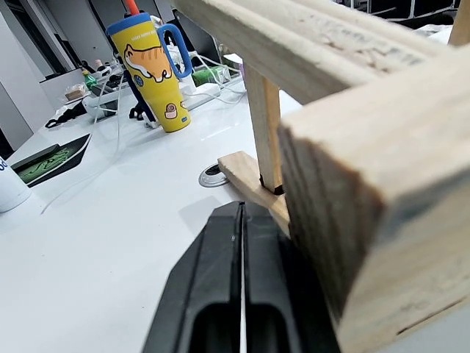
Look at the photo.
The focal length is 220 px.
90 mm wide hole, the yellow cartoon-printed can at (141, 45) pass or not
no
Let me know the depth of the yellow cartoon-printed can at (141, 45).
401 mm
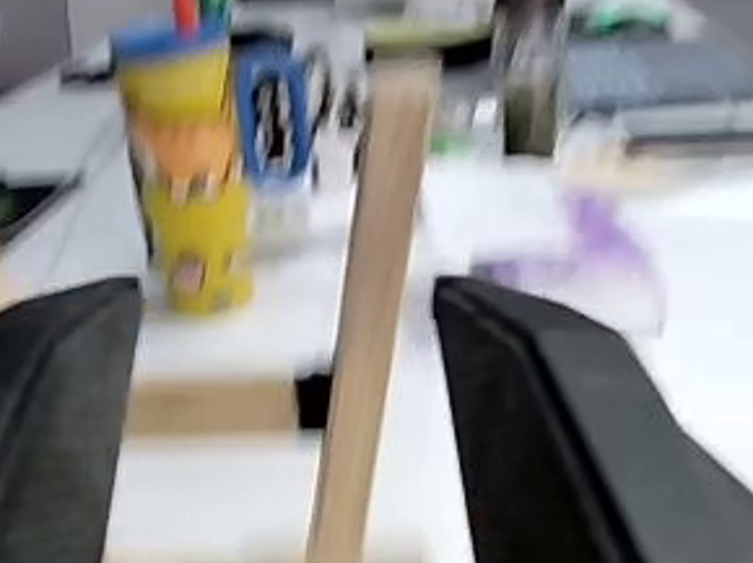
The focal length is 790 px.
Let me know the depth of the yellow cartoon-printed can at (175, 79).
514 mm
